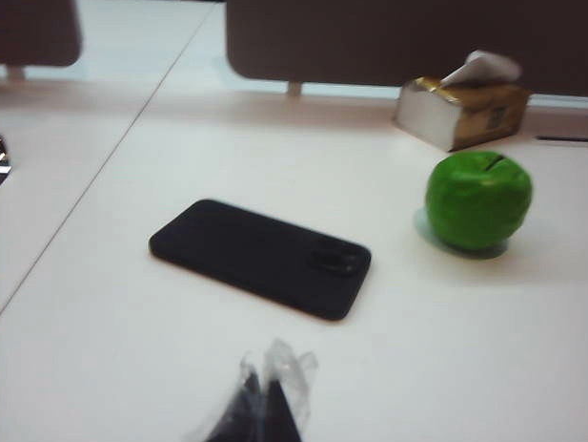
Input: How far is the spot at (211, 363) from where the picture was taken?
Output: 0.258m from the camera.
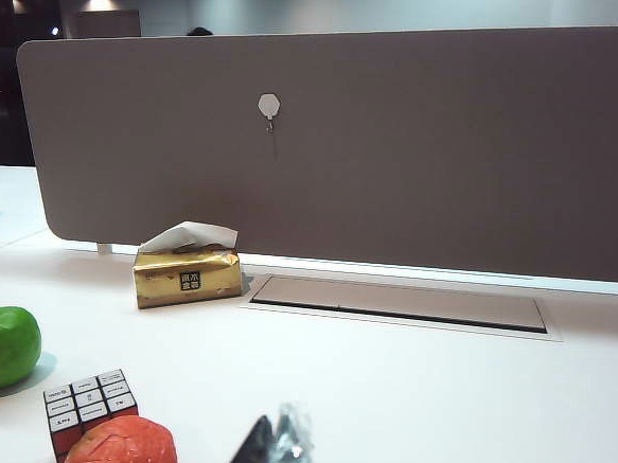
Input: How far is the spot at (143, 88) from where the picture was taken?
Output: 0.720m from the camera.
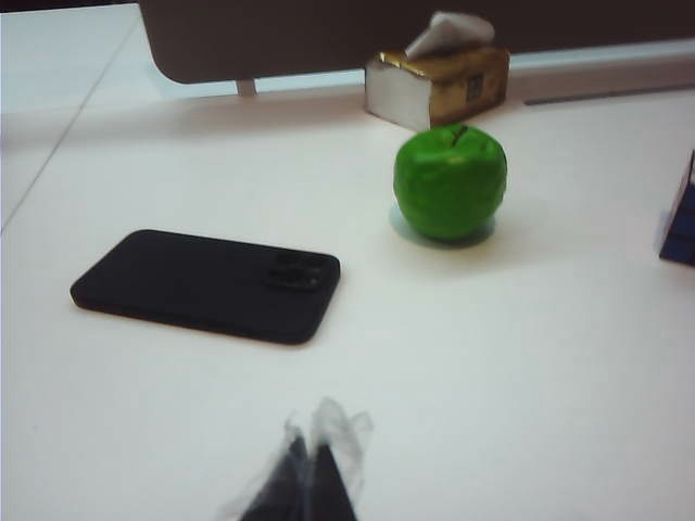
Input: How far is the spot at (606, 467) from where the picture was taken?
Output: 0.221m from the camera.
